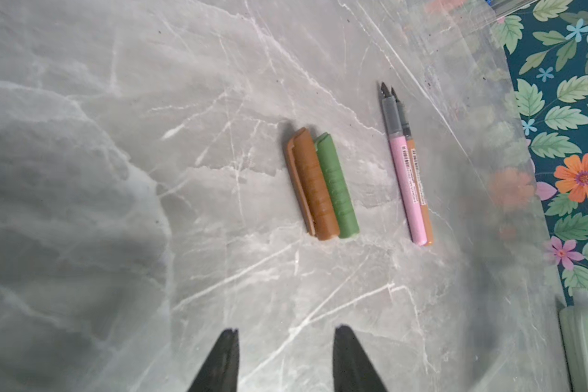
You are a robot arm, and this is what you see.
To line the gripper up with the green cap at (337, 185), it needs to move 29 mm to the right.
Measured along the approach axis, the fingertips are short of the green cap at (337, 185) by 95 mm.
